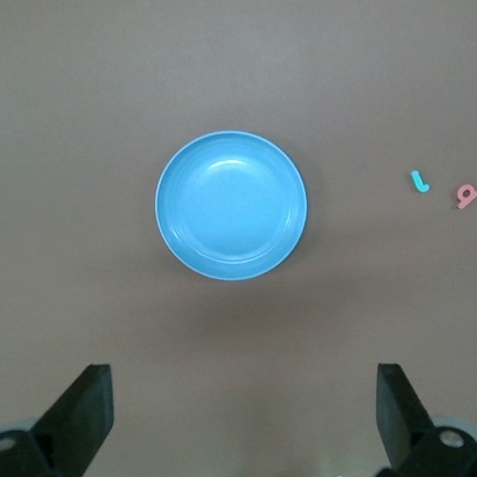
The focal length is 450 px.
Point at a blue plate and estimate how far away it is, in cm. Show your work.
Position in the image: (230, 198)
Edges: (155, 205), (306, 205)
Apparent size = 306 - 155 = 151 px
Actual size ≈ 19.6 cm
Depth = focal length * actual size / apparent size = 450 * 19.6 / 151 = 58.4 cm
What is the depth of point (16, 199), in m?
0.597
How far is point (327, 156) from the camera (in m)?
0.604
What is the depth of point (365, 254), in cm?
62.6
